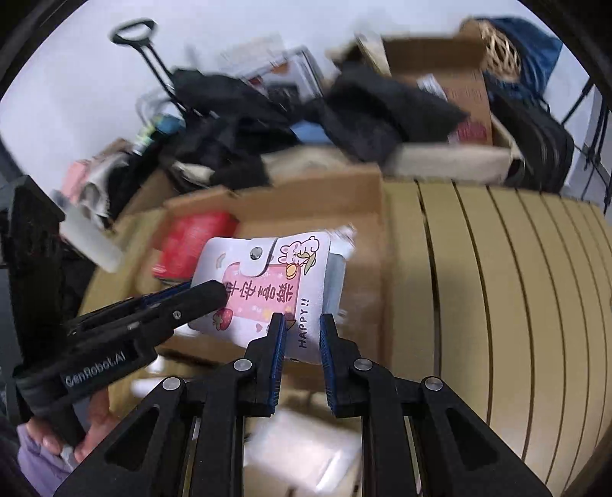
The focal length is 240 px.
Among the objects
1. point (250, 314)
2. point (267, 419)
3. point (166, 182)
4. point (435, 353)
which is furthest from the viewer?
point (166, 182)

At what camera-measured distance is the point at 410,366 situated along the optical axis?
0.601 feet

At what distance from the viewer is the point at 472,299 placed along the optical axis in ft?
0.637

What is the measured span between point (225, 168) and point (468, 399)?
553mm

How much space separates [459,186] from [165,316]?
0.369 m

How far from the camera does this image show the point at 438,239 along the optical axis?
242mm

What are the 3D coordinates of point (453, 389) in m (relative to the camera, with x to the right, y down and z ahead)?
(0.138, 0.118, 0.157)

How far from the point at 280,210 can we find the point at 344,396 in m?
0.262

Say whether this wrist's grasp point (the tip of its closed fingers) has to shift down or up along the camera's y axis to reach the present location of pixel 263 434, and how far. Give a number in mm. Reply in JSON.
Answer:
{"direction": "down", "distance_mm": 105}

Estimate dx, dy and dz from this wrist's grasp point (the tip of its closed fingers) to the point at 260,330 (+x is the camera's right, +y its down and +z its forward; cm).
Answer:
(-2.5, 0.4, 0.0)

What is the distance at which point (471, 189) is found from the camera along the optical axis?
0.867ft

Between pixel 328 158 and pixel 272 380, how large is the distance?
35.5 centimetres

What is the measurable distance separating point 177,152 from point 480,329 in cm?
66.4

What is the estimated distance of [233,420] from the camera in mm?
51

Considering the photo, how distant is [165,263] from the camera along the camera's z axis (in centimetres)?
29.1

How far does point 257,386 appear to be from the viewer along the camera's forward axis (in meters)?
0.069

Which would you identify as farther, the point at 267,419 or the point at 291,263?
the point at 267,419

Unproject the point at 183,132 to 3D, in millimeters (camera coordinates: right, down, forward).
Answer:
(-332, -358, 530)

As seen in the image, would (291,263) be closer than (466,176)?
Yes

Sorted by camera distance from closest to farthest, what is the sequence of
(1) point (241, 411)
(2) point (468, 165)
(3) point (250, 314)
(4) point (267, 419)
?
(1) point (241, 411), (3) point (250, 314), (4) point (267, 419), (2) point (468, 165)

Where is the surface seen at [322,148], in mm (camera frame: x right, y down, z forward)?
(34, -182, 356)

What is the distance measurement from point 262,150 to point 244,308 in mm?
412

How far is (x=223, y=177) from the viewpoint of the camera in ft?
1.496

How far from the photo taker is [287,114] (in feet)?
1.989

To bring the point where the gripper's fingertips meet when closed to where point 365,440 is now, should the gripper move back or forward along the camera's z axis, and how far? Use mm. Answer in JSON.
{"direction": "back", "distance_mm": 79}

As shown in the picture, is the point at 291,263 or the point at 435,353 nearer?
the point at 291,263

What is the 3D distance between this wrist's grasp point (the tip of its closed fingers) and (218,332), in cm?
6.0
